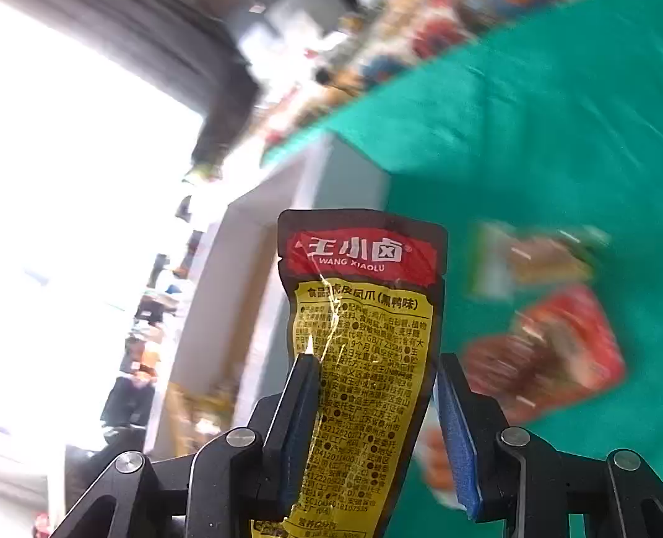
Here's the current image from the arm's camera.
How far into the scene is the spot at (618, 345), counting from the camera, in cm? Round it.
Roughly 22 cm.
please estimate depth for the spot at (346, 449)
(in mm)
Roughly 101 mm.
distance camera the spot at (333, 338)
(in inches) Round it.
Roughly 4 in.
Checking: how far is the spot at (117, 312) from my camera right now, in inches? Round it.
Roughly 89 in.
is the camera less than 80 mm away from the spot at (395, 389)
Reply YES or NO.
NO.
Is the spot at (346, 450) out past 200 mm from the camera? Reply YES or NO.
NO.
